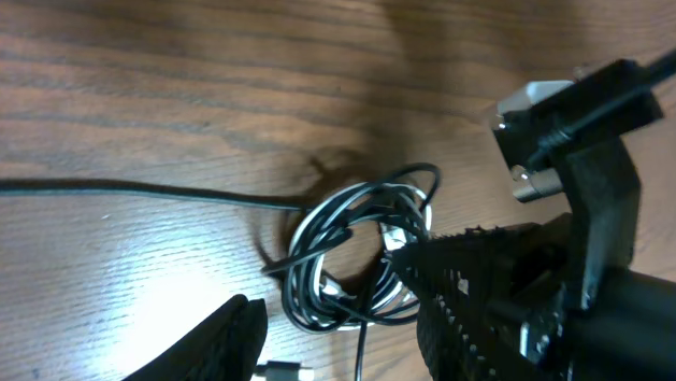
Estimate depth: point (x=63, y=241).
16.9cm
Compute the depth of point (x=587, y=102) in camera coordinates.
10.2cm
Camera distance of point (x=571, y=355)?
11.5cm
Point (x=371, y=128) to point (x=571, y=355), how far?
16.1cm
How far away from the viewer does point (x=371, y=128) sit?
23.1cm
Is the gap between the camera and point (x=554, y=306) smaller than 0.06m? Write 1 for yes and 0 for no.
0
